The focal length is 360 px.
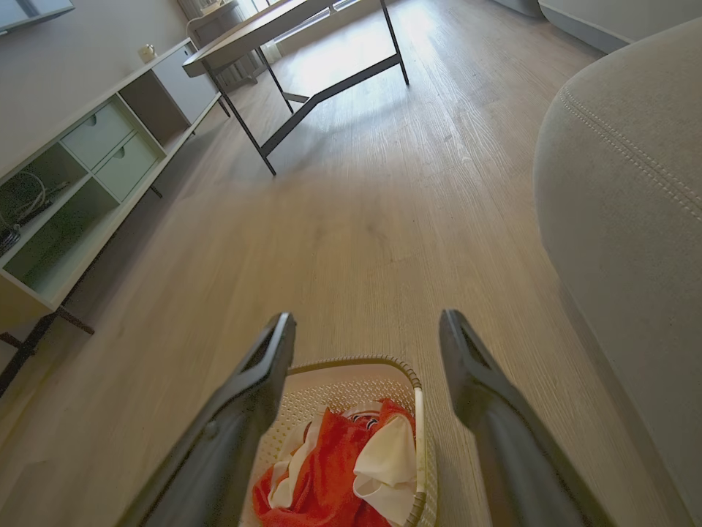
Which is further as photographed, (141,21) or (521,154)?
(141,21)

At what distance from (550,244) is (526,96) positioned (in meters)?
0.828

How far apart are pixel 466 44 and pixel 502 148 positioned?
97.0cm

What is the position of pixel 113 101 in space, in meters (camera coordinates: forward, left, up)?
(1.589, 1.037, 0.707)

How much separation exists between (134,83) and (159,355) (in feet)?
5.335

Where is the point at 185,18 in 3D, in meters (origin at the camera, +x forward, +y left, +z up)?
(3.217, 1.478, 2.180)

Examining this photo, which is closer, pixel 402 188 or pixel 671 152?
pixel 671 152

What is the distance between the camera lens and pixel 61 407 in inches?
40.10

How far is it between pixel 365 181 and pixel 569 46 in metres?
0.850

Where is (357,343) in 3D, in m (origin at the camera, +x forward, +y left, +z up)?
(0.707, -0.011, -0.156)

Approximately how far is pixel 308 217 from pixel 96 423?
76.4cm

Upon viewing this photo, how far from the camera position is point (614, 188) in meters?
0.293

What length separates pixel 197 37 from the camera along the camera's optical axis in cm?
305.6

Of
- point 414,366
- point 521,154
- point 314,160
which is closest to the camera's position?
point 414,366

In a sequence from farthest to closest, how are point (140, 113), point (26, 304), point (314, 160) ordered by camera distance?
point (140, 113) > point (314, 160) > point (26, 304)

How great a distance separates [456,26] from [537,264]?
1.765 m

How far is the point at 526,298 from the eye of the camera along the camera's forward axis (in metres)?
0.616

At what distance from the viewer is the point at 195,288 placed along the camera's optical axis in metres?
1.136

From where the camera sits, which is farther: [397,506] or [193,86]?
[193,86]

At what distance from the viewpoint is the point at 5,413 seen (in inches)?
44.83

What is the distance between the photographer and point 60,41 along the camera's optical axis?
1919 mm

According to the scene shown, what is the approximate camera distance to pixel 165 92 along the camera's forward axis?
1.945m

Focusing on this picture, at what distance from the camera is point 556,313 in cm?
57.3
